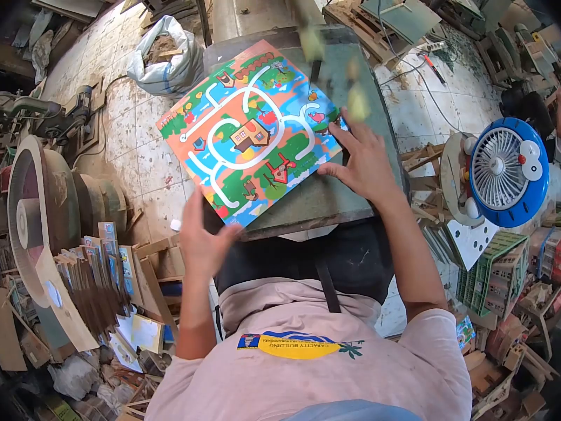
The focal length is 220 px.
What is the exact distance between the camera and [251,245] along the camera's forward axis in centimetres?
49.6

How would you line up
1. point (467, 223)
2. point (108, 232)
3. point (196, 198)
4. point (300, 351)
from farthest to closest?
1. point (108, 232)
2. point (467, 223)
3. point (196, 198)
4. point (300, 351)

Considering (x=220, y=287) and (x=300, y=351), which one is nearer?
(x=300, y=351)

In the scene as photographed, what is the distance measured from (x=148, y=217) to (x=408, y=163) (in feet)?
4.421

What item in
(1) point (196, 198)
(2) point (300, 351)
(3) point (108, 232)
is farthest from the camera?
(3) point (108, 232)

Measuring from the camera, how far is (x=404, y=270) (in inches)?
12.84

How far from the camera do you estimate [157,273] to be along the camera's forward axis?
3.105 ft

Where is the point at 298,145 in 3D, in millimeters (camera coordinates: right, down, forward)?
(32, -117, 376)

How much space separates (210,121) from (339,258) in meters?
0.387

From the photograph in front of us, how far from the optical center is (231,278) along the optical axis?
49.1 cm

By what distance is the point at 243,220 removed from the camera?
38.5 cm

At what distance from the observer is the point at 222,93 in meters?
0.376

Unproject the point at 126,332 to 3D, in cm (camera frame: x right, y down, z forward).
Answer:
(-62.9, 48.9, 60.9)

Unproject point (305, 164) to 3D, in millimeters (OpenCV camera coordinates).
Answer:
(44, -81, 378)

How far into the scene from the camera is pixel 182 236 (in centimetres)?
34.7

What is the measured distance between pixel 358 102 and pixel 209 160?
0.278m

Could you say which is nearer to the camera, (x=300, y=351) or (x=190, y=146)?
(x=300, y=351)

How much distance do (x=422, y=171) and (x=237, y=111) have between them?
1.021 m

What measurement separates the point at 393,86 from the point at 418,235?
3.686 feet

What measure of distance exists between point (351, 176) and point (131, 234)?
128.9 centimetres

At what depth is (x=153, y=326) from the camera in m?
0.564

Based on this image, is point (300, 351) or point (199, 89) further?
point (199, 89)

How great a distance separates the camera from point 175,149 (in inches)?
15.25
